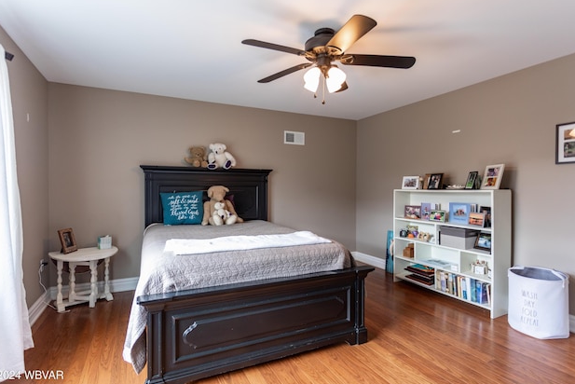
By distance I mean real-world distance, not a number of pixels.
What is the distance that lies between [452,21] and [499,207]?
174 cm

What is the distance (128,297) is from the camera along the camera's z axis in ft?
10.7

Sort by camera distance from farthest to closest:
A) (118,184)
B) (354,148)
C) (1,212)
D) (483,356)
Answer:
(354,148) → (118,184) → (483,356) → (1,212)

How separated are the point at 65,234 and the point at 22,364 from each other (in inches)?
59.7

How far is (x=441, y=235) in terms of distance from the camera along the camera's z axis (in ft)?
11.0

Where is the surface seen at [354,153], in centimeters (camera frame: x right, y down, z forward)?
(109, -63, 496)

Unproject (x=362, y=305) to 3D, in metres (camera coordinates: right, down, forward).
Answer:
(0.57, 0.86, 2.32)

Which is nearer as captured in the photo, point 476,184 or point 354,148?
point 476,184

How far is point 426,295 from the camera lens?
3372 mm

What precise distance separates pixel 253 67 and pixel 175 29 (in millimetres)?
814

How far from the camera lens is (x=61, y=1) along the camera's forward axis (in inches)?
71.9

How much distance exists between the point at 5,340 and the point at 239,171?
2.69 metres

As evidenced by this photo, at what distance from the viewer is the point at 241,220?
12.3ft

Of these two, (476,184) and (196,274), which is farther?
(476,184)

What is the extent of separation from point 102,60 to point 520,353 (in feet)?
13.2

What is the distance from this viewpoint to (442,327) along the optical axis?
2607 millimetres

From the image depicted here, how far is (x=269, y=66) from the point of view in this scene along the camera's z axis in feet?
9.11

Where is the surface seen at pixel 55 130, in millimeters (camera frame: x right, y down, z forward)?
(-2450, -643, 3203)

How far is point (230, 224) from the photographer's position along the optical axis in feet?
11.7

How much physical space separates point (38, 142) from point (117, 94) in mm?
962

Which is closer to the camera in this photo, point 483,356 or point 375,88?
point 483,356

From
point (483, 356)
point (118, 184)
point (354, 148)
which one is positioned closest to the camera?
point (483, 356)

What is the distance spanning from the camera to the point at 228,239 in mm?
2380
